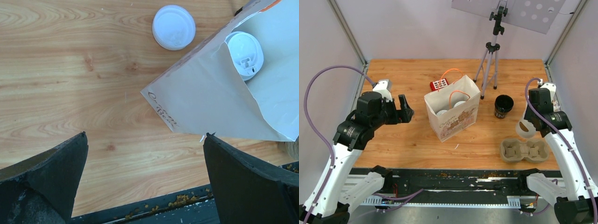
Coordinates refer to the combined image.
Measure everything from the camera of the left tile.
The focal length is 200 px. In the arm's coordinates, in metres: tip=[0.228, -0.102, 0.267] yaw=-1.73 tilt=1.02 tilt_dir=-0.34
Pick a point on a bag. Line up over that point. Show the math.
Bag: pixel (214, 88)
Where the gripper would land: (108, 136)
Error right in the picture ≈ 0.087 m
Error up in the picture ≈ 0.051 m
Picture right, in the arm's axes = (cos(yaw), sin(yaw)) = (cos(-1.73), sin(-1.73)) = (-0.159, -0.987)
Picture up, in the arm's axes = (-sin(yaw), cos(yaw)) = (0.987, -0.159)
Move = error right × picture right + error up × picture up = 0.087 × (-0.159, -0.987) + 0.051 × (0.987, -0.159) = (0.037, -0.094) m
Target = tip + move = (0.228, -0.102) + (0.037, -0.094) = (0.265, -0.196) m
Distance to move = √(0.037² + (-0.094)²) = 0.101 m
Lined up to begin with (within 0.02 m)? 0.101 ≥ 0.02, so no
